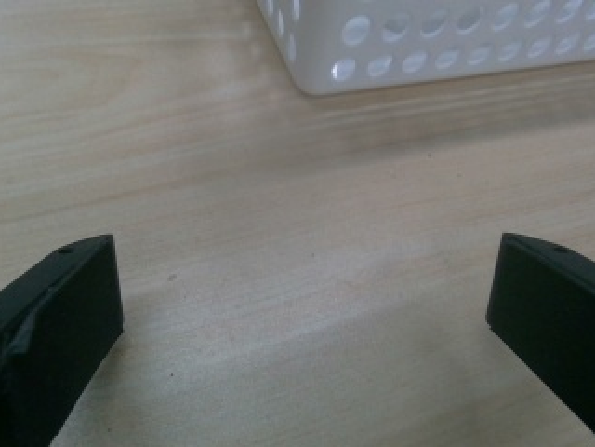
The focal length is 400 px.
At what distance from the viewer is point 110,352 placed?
9.5cm

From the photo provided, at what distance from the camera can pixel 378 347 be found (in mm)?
107

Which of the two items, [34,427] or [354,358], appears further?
[354,358]

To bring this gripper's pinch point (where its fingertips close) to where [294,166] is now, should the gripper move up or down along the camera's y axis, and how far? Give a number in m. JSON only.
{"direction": "up", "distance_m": 0.025}

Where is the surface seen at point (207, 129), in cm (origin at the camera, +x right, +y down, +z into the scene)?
(-3.1, -3.3, 13.7)

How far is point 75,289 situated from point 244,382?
4.8 cm

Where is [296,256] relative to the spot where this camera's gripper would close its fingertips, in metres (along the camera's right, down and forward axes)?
(-0.001, 0.003, 0.004)

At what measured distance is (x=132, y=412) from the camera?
90mm

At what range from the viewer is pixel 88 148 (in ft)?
0.410

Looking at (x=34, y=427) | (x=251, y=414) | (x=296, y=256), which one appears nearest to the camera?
(x=34, y=427)

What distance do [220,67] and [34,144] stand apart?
73mm

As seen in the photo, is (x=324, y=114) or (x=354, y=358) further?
(x=324, y=114)

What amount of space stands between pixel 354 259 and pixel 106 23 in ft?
0.457

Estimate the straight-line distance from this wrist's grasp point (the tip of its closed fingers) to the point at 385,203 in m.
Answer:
0.036

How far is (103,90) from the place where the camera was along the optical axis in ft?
0.457

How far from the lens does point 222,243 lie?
4.54 inches

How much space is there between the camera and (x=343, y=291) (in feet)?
0.372

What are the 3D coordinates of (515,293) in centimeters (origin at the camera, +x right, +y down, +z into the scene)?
(4.5, 1.4, 8.6)

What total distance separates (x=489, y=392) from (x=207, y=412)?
7.1 centimetres

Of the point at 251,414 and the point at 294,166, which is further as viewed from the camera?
the point at 294,166

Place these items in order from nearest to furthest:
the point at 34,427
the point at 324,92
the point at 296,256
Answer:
the point at 34,427
the point at 296,256
the point at 324,92

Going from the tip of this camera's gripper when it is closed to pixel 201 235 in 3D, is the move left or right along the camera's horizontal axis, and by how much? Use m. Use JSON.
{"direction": "left", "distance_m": 0.029}

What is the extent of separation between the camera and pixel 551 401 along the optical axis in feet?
0.354

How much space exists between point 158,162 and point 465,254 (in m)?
0.100

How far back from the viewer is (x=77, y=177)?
11.9 cm

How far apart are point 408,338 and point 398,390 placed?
0.55 inches

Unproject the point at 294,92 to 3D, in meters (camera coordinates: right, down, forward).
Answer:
(-0.001, -0.050, 0.153)
